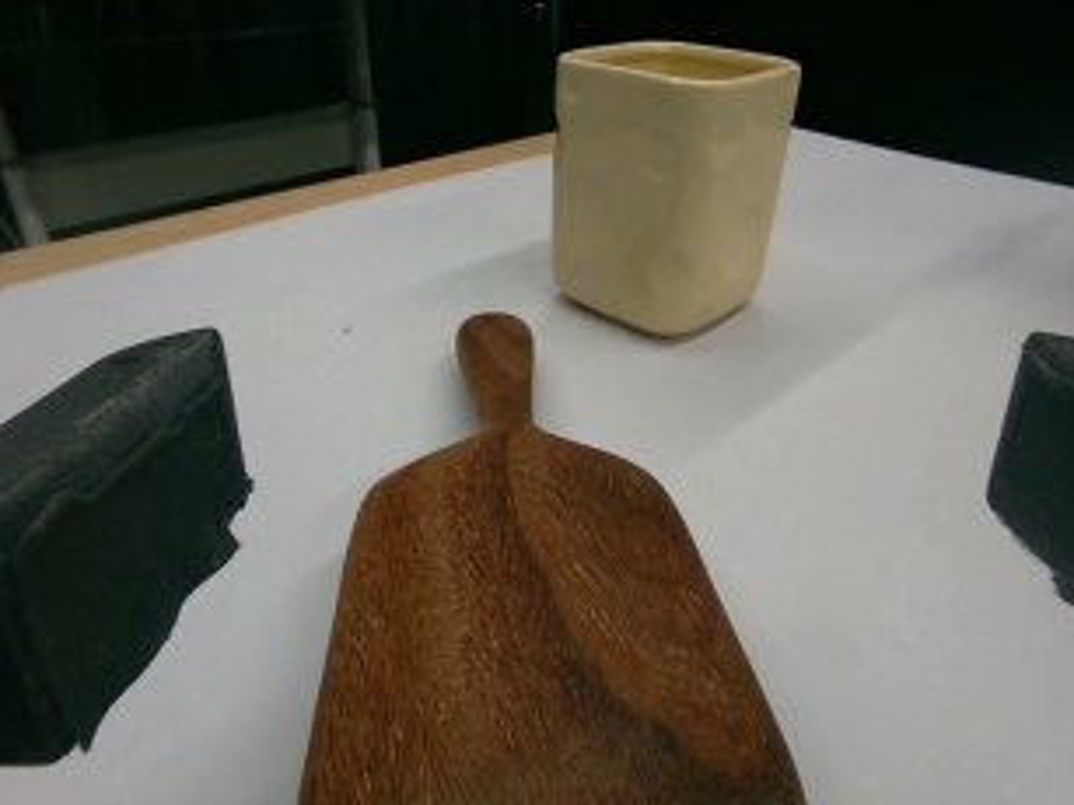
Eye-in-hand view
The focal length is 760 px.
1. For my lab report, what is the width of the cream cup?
approximately 0.097 m
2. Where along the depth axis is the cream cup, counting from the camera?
approximately 0.292 m
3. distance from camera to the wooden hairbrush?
approximately 0.144 m
